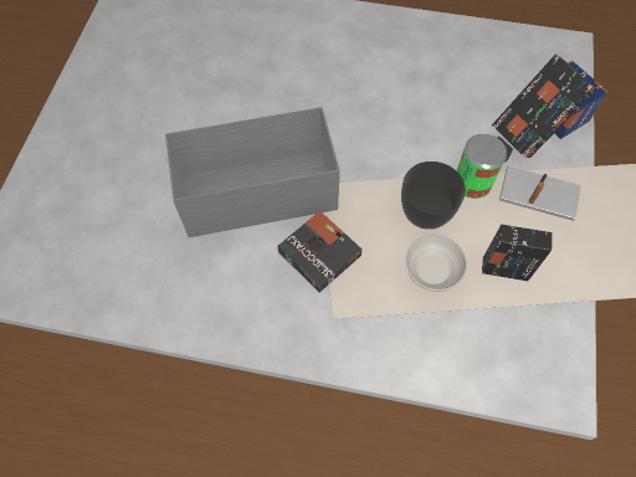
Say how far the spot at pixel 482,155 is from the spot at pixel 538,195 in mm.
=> 162 millimeters.
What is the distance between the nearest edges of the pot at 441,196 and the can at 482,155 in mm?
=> 14 millimeters.
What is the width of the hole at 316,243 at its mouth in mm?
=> 30 millimeters.
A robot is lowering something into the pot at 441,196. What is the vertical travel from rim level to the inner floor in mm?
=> 69 millimeters.
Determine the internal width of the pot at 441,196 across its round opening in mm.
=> 108 millimeters.
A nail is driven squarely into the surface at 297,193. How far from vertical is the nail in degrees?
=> 90 deg.
